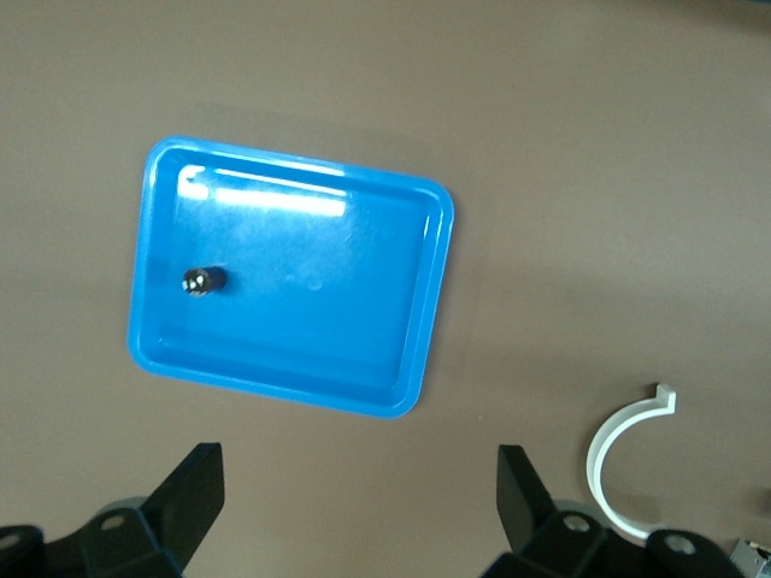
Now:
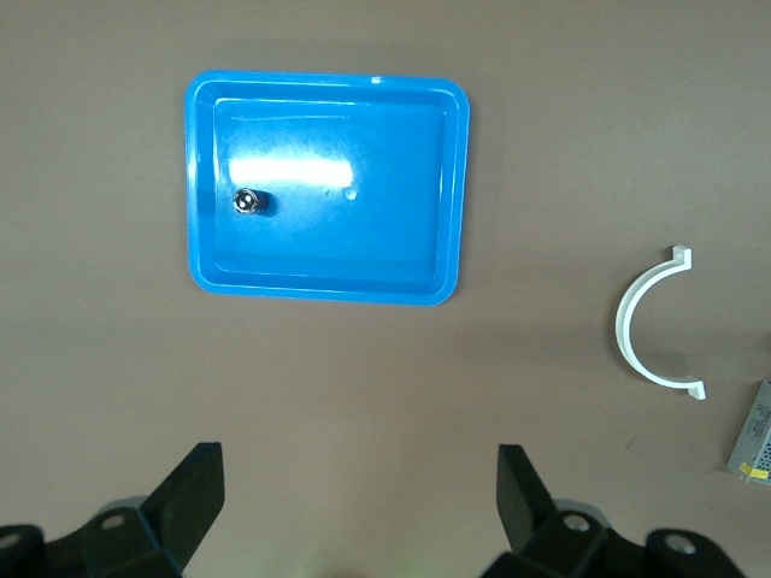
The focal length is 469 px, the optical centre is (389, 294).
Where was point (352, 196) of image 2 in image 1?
[316, 287]
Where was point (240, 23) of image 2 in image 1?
[219, 89]
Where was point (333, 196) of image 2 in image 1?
[295, 284]
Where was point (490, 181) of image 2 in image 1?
[469, 290]
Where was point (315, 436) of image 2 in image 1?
[244, 539]
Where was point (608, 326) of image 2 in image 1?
[579, 460]
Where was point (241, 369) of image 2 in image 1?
[172, 455]
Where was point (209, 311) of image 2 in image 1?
[144, 388]
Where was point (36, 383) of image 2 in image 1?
out of view
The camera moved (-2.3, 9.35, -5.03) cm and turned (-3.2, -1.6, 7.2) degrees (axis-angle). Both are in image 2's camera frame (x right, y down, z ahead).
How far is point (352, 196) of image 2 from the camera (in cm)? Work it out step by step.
Same point in image 1: (316, 287)
Lens distortion: small
Without the rotation = (316, 287) rotated by (3.2, 1.6, -7.2) degrees = (327, 269)
Disparity in y = 269 - 196 = 73 px
Pixels from centre = 269 - 294 = -25 px
Depth = (focal length · move down - pixels from centre · move ahead) / disparity = (469 · 9.35 - (-25) · (-5.03)) / 73 = (4385.15 - 125.75) / 73 = 4259.4 / 73 = 58.3 cm
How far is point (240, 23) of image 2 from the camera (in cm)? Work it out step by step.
Same point in image 1: (219, 89)
Lens distortion: small
Without the rotation = (219, 89) rotated by (3.2, 1.6, -7.2) degrees = (203, 82)
Disparity in y = 82 - 23 = 59 px
Pixels from centre = 82 - 294 = -212 px
Depth = (focal length · move down - pixels from centre · move ahead) / disparity = (469 · 9.35 - (-212) · (-5.03)) / 59 = (4385.15 - 1066.36) / 59 = 3318.79 / 59 = 56.3 cm
